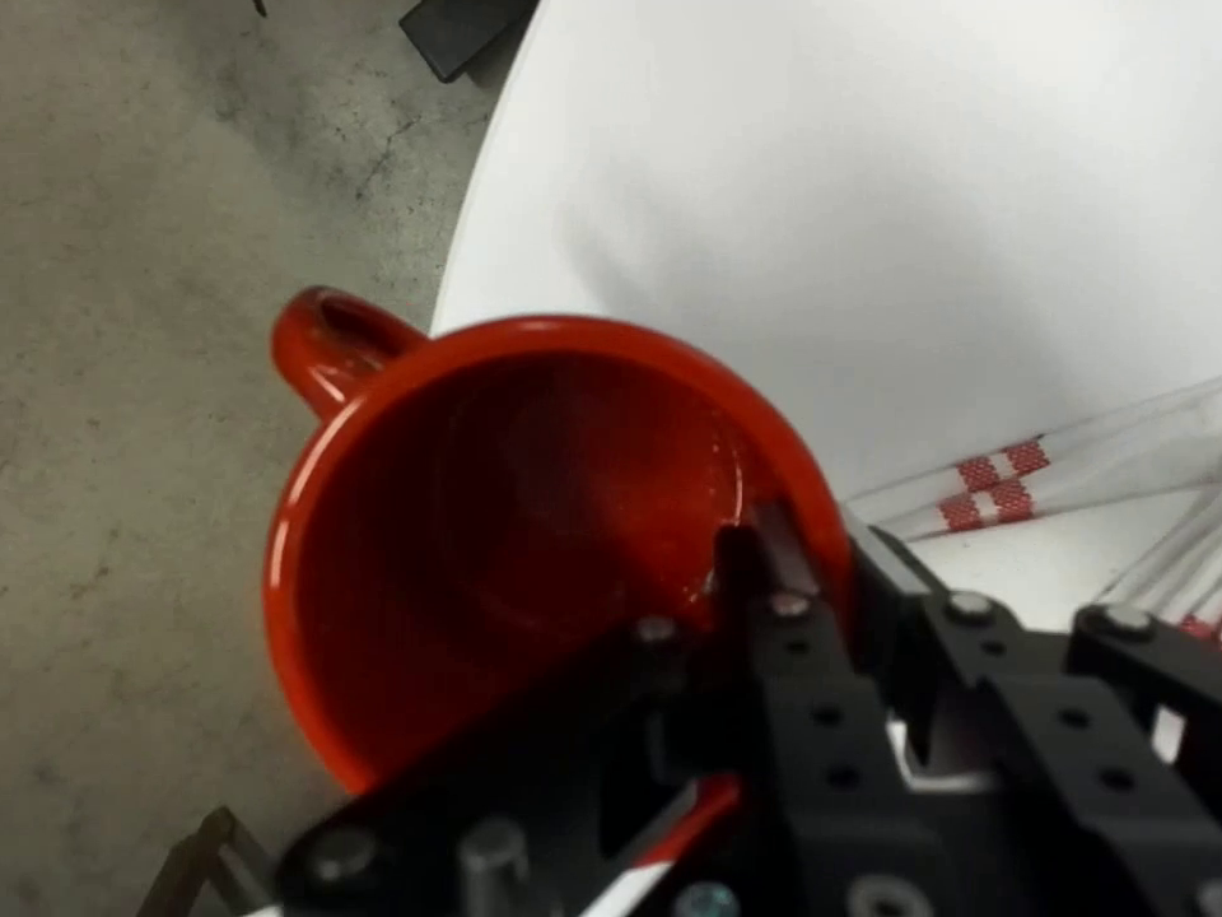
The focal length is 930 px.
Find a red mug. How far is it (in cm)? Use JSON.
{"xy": [536, 456], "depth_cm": 20.3}
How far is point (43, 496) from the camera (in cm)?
116.8
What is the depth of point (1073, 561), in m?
0.26
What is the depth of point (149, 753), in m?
1.25
